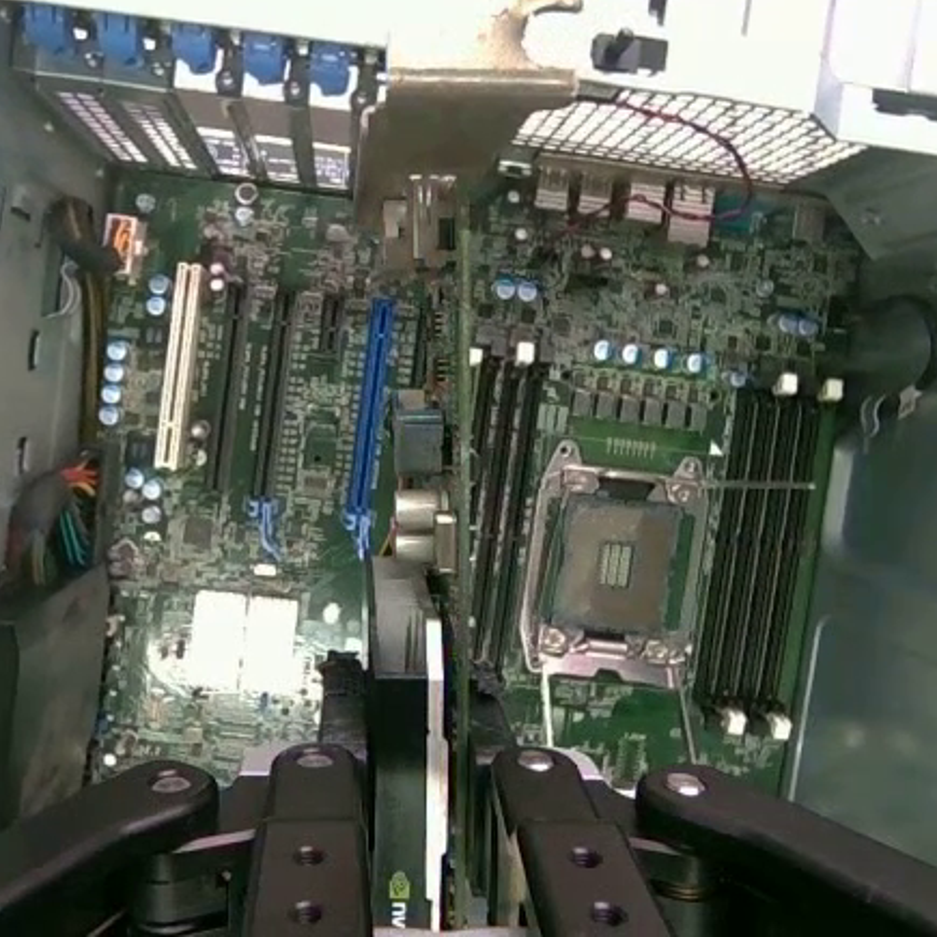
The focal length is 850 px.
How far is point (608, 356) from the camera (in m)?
0.364
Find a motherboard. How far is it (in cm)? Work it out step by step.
Position in the image: (645, 382)
Opposite edges: (107, 467), (824, 482)
Size in pixels = sqrt((824 - 107)**2 + (482 - 467)**2) = 717 px
Real size ~ 31.0 cm
Depth = focal length * real size / size in pixels = 850 * 31.0 / 717 = 36.8 cm
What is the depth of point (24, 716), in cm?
26.1
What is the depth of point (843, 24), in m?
0.385
